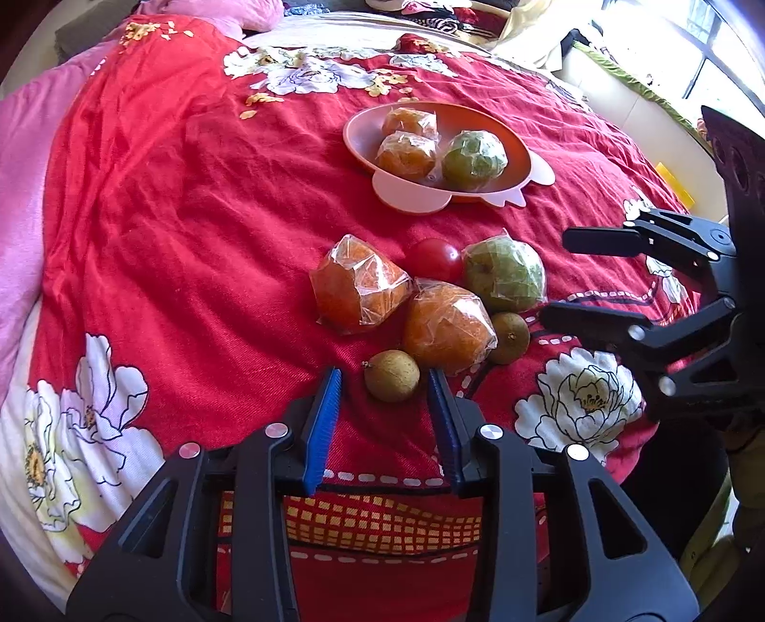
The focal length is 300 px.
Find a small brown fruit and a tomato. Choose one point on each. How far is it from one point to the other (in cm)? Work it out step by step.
Small brown fruit: at (391, 372), depth ~ 11.3 cm
Tomato: at (431, 258), depth ~ 14.3 cm
Offset in the image plane ~ 5.4 cm
Depth offset = 14.3 - 11.3 = 3.0 cm
Total distance = sqrt(offset in the image plane**2 + depth offset**2) = sqrt(5.4**2 + 3.0**2) = 6.2 cm
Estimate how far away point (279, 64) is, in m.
0.31
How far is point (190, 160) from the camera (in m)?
0.18
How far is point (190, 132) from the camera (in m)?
0.20
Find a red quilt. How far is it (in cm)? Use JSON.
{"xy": [192, 215], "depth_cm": 15.5}
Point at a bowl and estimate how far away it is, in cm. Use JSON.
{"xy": [362, 135], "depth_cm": 19.6}
